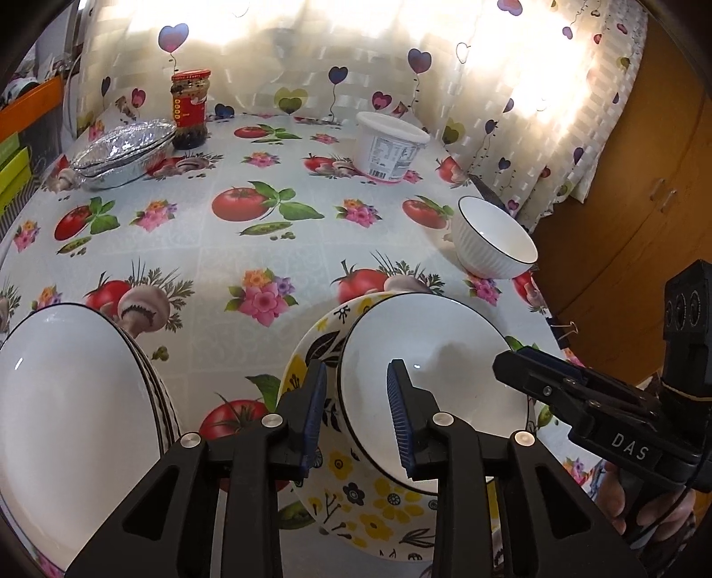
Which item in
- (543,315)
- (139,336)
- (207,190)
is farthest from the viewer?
(543,315)

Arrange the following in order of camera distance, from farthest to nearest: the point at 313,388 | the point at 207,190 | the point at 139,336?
the point at 207,190, the point at 139,336, the point at 313,388

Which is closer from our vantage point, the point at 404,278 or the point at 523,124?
the point at 404,278

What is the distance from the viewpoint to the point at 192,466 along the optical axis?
53 mm

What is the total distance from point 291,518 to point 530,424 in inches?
6.14

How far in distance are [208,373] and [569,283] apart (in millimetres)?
1069

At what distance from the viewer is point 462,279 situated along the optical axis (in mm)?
300

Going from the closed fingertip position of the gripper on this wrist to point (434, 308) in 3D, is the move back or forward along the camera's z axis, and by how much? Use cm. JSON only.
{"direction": "forward", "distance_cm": 3.6}

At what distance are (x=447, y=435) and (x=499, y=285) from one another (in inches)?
11.81

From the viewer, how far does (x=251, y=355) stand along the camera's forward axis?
0.185 metres

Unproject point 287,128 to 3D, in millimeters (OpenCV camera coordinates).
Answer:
(-134, -345, 465)

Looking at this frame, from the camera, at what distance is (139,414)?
0.091 metres

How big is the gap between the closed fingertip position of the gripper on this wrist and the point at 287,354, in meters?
0.080

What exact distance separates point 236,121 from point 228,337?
495 millimetres

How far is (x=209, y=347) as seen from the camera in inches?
7.01

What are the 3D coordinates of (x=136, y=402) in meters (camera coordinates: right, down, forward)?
(-0.105, 0.050, 0.094)

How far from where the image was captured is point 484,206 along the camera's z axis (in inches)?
12.48

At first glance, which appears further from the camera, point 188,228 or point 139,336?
point 188,228

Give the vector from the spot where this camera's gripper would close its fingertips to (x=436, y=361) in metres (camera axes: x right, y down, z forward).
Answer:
(0.054, 0.006, 0.039)

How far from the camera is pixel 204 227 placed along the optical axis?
24.6 cm

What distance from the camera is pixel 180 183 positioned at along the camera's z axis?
27.9 centimetres

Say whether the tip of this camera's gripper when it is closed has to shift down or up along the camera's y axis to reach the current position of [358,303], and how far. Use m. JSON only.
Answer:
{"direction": "up", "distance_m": 0.031}

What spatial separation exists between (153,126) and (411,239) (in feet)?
1.509

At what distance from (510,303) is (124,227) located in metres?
0.463

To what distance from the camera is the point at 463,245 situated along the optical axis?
0.280 m

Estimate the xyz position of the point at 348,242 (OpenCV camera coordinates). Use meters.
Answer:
(-0.006, -0.059, 0.285)

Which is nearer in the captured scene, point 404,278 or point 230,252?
point 230,252
